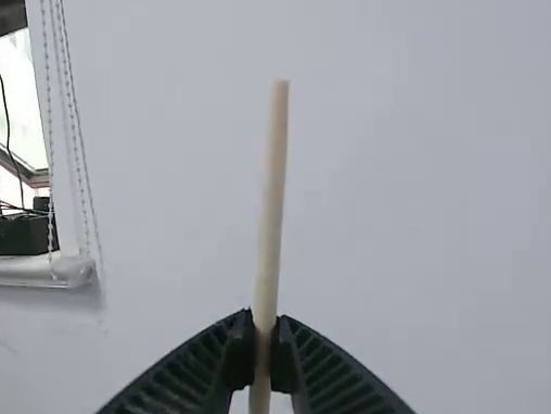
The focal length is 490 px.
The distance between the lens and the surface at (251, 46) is 410mm.
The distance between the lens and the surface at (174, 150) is 449mm.
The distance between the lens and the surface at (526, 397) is 395mm.
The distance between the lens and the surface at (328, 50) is 392mm.
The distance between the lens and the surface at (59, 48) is 464mm.
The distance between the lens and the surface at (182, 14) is 424mm.
